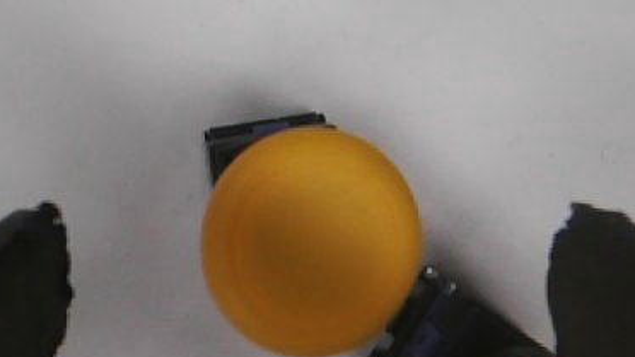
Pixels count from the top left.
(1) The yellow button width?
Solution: That'd be about 3.8 cm.
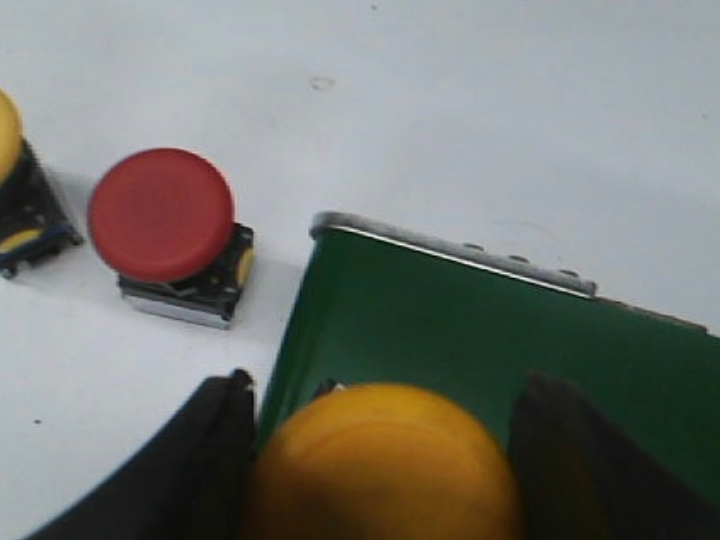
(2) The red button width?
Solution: That'd be about 3.7 cm.
